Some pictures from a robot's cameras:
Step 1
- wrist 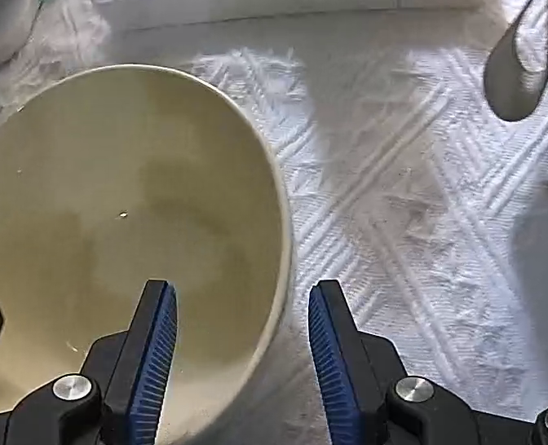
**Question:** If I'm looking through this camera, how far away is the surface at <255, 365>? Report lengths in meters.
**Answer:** Its depth is about 0.105 m.

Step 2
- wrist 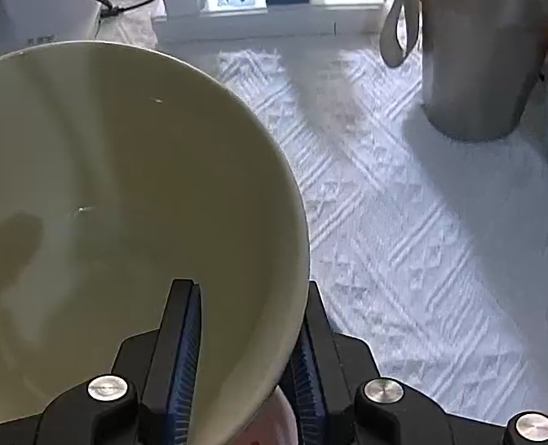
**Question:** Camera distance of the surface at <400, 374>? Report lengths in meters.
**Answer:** The surface at <400, 374> sits about 0.235 m away.

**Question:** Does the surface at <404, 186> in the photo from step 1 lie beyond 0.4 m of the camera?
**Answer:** nope

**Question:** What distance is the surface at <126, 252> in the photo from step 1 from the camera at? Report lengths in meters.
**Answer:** 0.176 m, roughly.

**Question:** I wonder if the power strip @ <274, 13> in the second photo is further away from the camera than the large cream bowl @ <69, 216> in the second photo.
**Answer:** yep

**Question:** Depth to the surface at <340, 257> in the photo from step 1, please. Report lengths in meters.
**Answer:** The depth is 0.175 m.

